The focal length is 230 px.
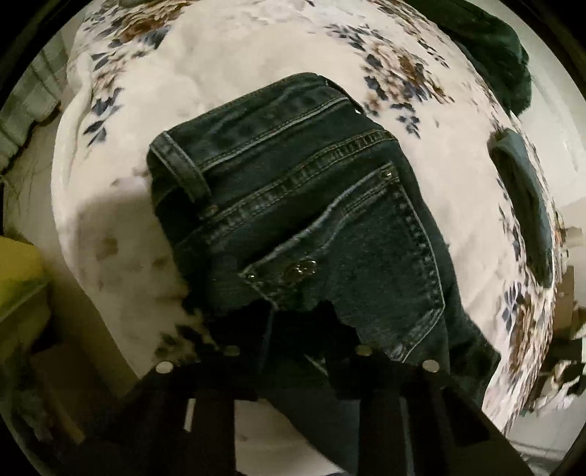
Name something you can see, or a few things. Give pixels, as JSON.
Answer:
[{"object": "floral bedspread", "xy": [396, 62]}, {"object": "bed", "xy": [227, 73]}]

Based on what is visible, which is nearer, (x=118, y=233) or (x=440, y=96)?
(x=118, y=233)

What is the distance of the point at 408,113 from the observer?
0.25 m

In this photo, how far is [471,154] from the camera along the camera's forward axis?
281 millimetres

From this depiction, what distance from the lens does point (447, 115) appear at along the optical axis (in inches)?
11.02

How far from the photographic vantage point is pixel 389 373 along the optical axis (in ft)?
0.21

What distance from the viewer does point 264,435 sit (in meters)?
0.13

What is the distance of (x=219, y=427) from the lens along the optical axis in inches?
1.66

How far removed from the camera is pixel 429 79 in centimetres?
29.5

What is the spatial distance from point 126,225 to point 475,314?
16.60 inches

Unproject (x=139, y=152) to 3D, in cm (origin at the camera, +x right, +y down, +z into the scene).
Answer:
(-12.6, -7.9, 13.7)

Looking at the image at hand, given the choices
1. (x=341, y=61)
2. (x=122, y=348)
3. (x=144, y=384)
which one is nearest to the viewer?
(x=144, y=384)

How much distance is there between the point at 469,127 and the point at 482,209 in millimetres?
199

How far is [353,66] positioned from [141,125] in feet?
0.94

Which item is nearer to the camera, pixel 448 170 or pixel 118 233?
pixel 118 233

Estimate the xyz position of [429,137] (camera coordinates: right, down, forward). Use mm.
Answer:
(193, -161, 249)

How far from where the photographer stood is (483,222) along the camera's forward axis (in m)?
0.26

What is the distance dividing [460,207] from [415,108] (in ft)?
0.53
